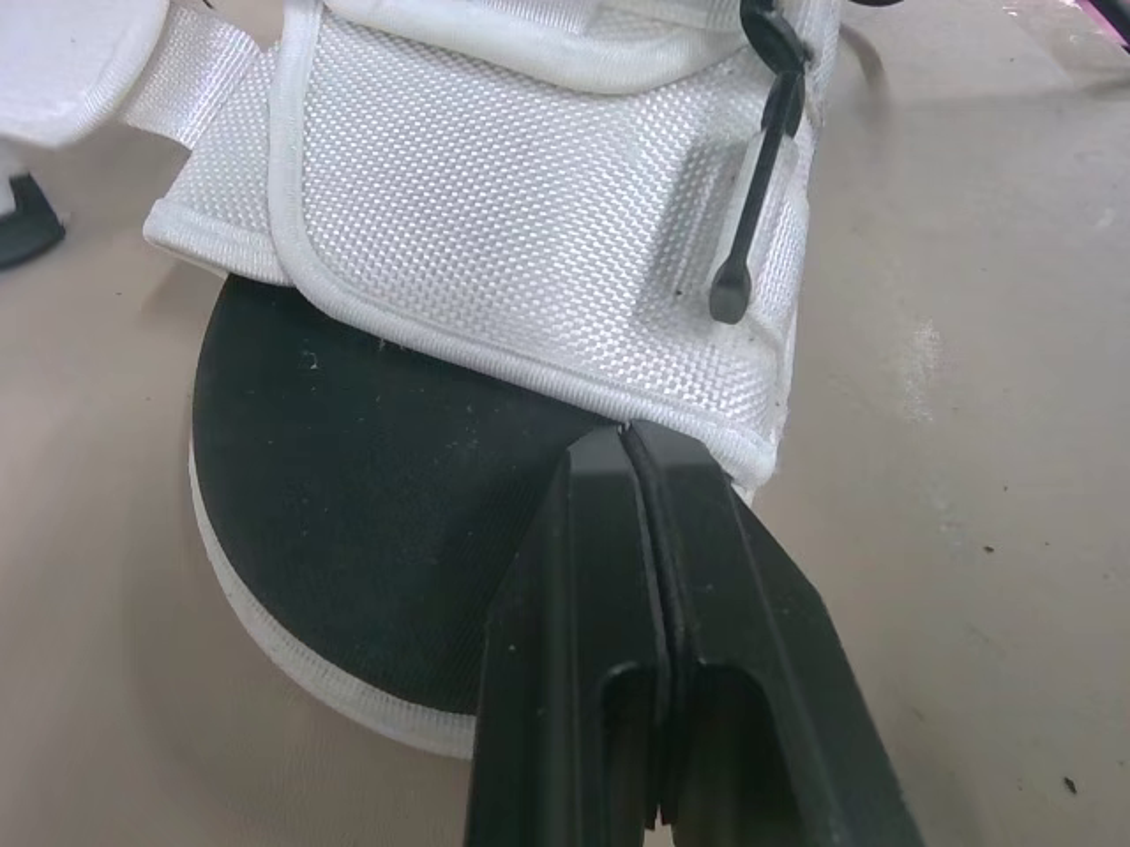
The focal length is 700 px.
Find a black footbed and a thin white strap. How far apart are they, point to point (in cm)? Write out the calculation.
Black footbed: at (375, 475), depth: about 10.0 cm
Thin white strap: at (202, 57), depth: about 12.3 cm
Offset in the image plane: about 8.2 cm
Depth offset = 12.3 - 10.0 = 2.3 cm
Straight-line distance = sqrt(offset in the image plane^2 + depth offset^2) = sqrt(8.2^2 + 2.3^2) = 8.5 cm
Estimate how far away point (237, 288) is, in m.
0.119
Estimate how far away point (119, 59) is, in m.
0.120
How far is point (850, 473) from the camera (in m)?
0.111
